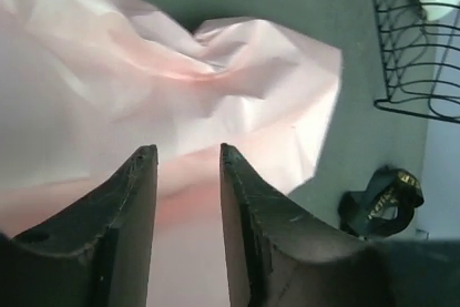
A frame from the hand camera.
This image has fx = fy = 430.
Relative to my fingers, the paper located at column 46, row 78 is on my left.
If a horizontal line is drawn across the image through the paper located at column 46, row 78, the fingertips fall below it.
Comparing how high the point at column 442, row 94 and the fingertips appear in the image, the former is higher.
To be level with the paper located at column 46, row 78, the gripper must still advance 7 cm.
